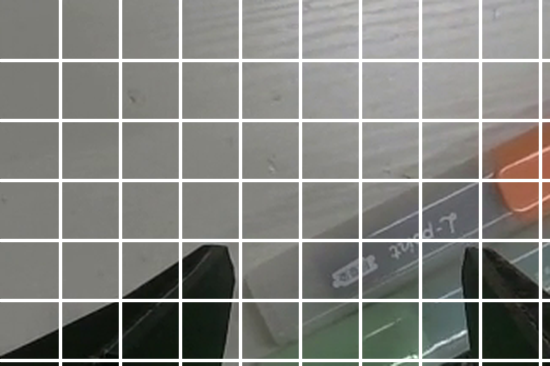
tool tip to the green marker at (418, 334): 1.8 inches
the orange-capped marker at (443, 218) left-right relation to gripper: right
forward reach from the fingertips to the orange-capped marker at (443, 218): 1.2 inches
